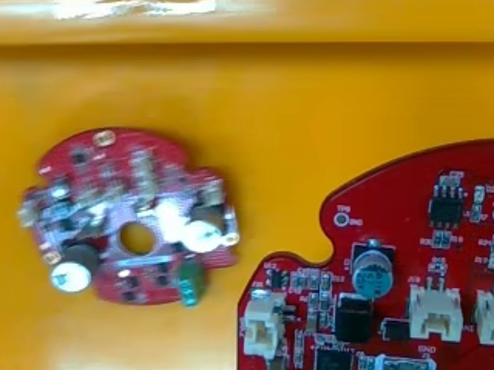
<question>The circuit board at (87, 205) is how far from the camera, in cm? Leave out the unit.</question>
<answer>26.4</answer>
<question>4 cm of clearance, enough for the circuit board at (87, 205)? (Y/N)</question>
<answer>N</answer>
